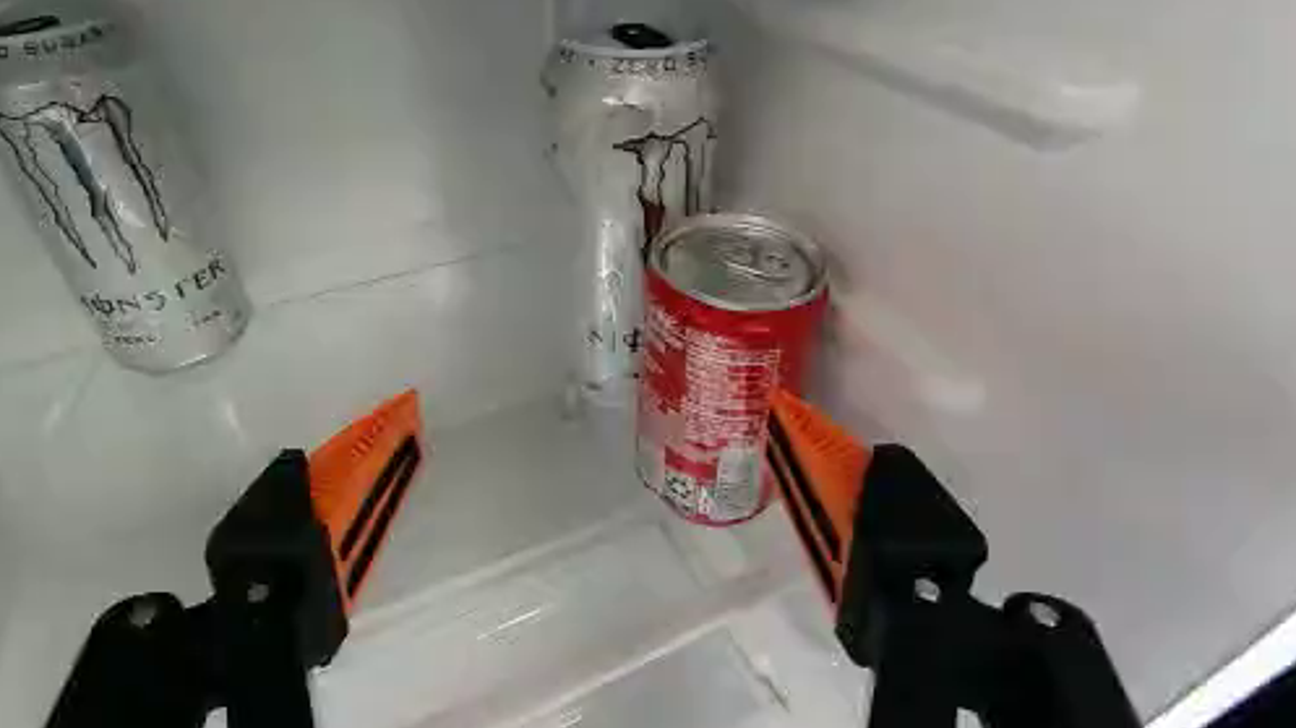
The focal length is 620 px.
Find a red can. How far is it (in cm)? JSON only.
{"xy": [736, 283], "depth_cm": 18.2}
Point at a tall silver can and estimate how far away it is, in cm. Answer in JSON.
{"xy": [71, 113], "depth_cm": 22.7}
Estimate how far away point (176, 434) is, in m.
0.37
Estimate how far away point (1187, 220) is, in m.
0.12
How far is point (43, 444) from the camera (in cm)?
35.1
